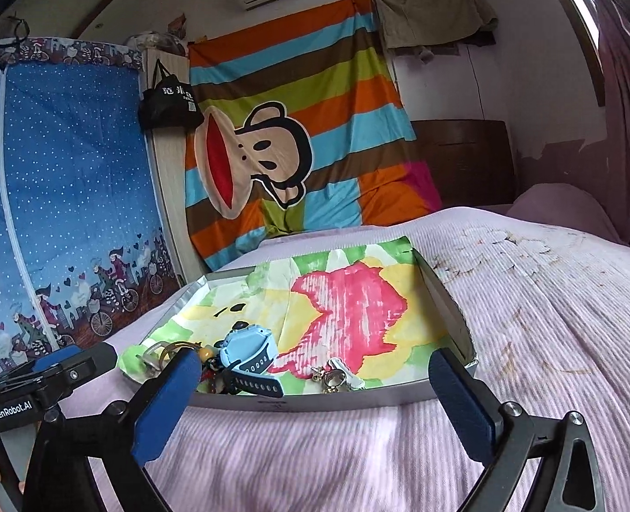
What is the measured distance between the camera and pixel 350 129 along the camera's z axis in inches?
53.20

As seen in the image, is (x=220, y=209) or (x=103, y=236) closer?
(x=103, y=236)

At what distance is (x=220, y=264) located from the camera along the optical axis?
141.2 centimetres

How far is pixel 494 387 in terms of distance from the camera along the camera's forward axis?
0.522ft

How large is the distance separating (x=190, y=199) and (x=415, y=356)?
1.471 metres

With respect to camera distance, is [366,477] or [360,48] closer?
[366,477]

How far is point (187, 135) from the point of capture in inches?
53.77

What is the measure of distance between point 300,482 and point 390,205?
1177 millimetres

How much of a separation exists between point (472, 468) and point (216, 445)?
0.190 m

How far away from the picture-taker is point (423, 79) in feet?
4.332

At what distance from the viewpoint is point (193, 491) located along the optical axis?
13.1 centimetres

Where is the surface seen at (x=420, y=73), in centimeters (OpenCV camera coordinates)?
(65.3, -114.4, 131.4)

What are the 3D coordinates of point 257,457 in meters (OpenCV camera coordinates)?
(-0.042, 0.147, 0.155)

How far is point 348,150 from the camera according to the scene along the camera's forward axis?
1.356 meters

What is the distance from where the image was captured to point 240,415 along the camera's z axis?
19.7cm

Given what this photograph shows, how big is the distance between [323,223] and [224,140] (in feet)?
2.492

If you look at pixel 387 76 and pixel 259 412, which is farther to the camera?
pixel 387 76
